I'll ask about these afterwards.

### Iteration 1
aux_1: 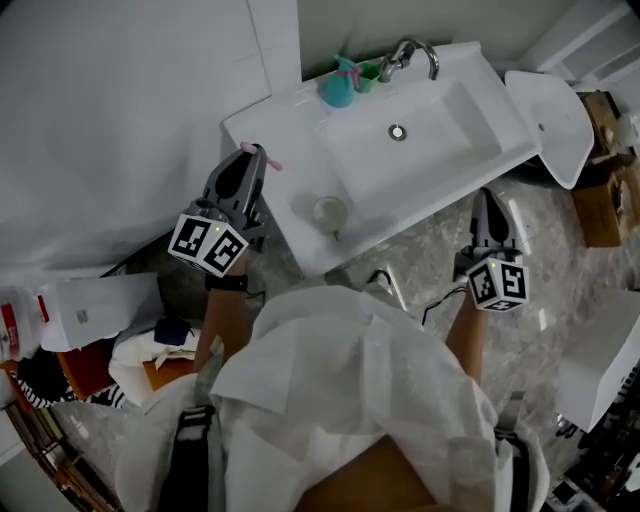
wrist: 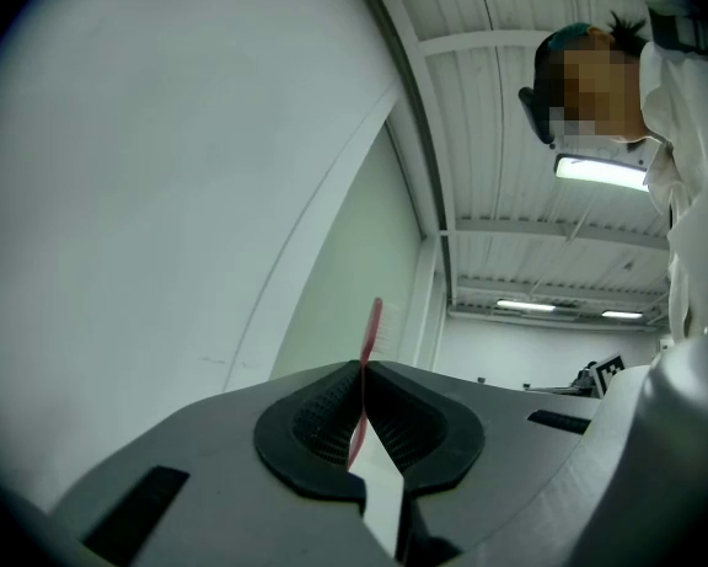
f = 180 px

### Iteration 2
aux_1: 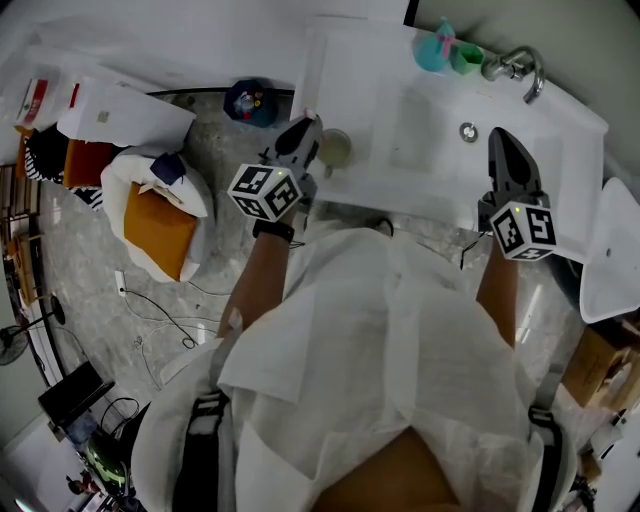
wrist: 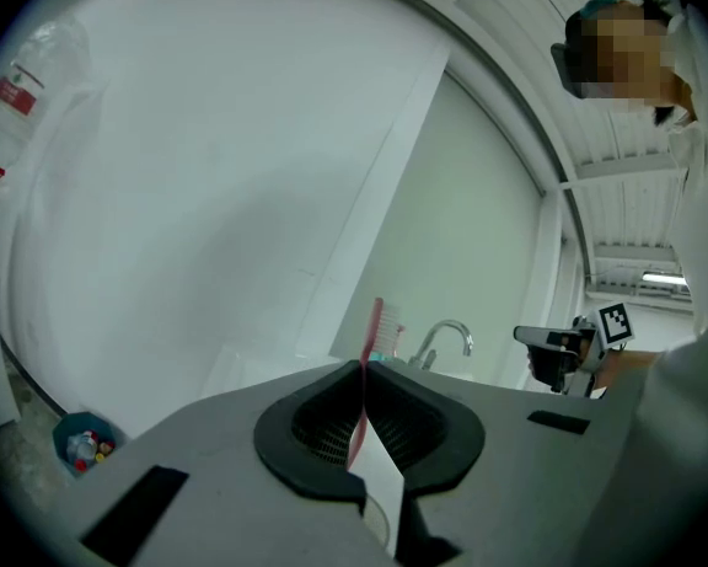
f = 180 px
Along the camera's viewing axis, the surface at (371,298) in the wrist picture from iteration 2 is 0.671 m out.
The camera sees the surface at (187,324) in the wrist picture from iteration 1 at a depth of 0.231 m.
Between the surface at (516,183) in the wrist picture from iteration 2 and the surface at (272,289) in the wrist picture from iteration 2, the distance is 1.722 m.
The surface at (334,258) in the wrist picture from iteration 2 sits 0.455 m from the camera.
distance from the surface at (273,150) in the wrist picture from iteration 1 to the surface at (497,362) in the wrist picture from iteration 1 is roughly 4.935 m
